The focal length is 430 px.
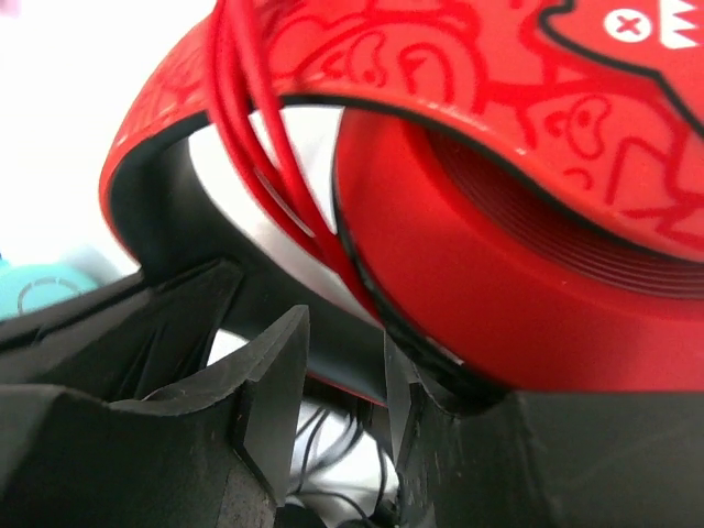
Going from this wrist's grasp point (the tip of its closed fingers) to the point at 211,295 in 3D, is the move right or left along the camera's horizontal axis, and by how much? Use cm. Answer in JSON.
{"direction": "left", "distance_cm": 5.3}

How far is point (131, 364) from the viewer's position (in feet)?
0.499

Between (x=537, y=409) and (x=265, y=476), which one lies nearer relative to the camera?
(x=537, y=409)

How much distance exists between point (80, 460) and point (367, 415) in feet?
0.560

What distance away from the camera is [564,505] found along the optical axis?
3.1cm

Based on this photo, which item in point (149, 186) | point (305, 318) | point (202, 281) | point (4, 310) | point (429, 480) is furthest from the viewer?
point (4, 310)

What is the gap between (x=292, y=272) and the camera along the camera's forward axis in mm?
212

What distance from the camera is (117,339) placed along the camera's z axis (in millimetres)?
145

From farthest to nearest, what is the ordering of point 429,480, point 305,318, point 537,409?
point 305,318 → point 429,480 → point 537,409

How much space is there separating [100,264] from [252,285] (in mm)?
147

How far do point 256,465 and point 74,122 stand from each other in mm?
229

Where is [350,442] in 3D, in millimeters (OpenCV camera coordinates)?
(-6, 103, 243)

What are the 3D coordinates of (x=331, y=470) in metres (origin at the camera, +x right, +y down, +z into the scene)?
(-0.018, 0.126, 0.259)

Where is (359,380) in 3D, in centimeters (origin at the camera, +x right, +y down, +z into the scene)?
(-0.1, 5.4, 19.5)

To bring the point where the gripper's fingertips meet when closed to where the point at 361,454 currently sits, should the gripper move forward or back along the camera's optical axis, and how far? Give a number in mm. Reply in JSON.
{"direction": "forward", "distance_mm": 95}

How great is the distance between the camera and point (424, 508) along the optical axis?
7.9 cm

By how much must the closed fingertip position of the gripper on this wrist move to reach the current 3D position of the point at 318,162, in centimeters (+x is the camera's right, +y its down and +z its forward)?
(-1.3, -6.1, 3.6)

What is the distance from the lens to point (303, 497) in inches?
10.55

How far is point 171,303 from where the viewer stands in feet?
0.516

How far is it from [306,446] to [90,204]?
19.2 cm

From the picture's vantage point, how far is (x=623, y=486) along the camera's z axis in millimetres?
29

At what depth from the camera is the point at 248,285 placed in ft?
0.596

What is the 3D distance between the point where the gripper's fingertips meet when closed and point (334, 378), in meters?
0.058

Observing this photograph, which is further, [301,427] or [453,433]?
[301,427]

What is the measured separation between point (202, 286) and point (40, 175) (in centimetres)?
17.6

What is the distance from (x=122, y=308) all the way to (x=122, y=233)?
3.0 cm
